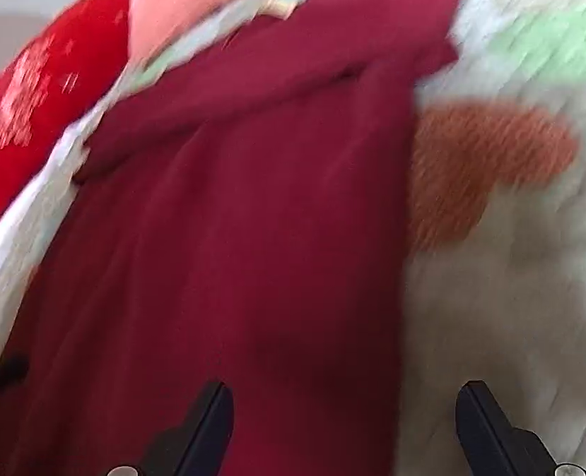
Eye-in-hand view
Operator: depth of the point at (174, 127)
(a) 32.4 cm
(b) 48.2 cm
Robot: (a)
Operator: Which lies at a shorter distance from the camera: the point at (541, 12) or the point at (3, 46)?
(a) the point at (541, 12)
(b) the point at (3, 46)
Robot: (a)
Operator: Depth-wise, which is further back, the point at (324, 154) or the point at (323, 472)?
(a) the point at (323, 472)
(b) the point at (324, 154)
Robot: (b)
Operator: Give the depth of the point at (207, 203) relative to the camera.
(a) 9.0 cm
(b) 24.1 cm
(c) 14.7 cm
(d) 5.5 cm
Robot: (b)
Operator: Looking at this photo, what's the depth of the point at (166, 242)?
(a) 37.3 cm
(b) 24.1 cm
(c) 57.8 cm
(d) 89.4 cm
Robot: (b)
